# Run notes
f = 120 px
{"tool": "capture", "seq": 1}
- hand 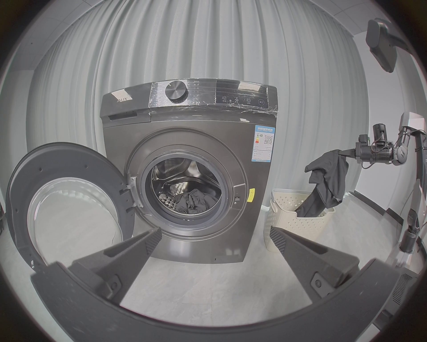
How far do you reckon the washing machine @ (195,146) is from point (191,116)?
8.9 centimetres

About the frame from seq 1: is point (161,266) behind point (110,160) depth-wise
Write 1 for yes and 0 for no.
1

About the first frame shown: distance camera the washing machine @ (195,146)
34.4 centimetres

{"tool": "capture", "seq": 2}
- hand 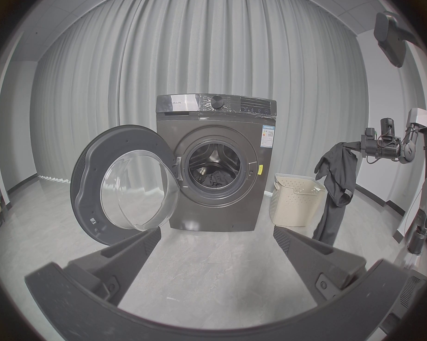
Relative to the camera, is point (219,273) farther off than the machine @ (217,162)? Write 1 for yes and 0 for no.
0

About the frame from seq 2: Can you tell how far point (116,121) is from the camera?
94.1 centimetres

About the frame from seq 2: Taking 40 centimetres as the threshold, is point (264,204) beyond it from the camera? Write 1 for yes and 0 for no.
1

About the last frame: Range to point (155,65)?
79.5 centimetres

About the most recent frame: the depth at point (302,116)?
98.4 centimetres

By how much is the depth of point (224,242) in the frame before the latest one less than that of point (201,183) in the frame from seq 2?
35.7 centimetres

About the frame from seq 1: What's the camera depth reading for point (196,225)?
44.7 centimetres

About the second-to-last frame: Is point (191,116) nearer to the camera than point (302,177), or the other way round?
point (191,116)

